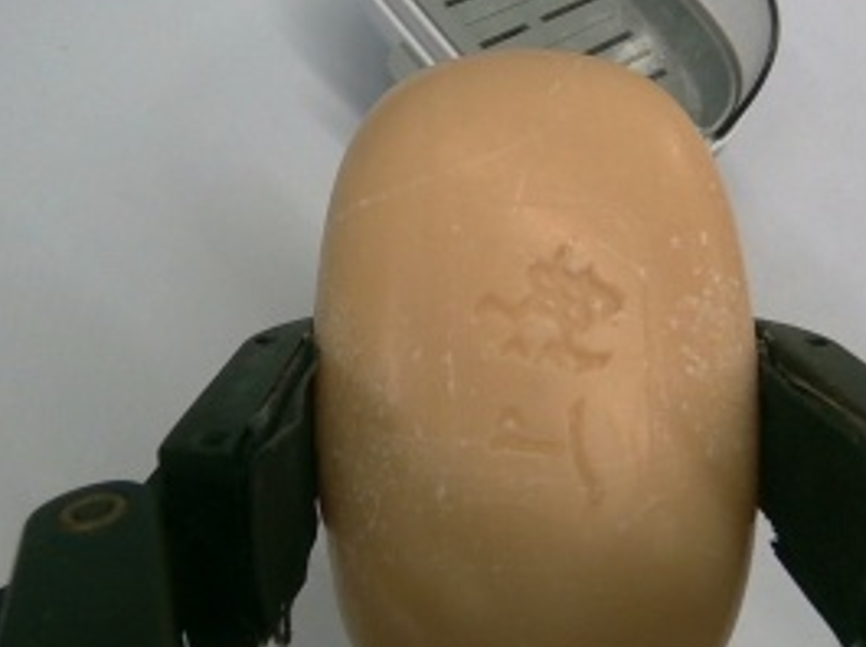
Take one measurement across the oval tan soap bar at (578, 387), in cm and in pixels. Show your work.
Physical size ≈ 4.9 cm
Edges: (318, 387), (753, 387)
Apparent size = 753 - 318 = 435 px
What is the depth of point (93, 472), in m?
0.20
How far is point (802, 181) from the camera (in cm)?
24.3
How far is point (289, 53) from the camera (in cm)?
23.6
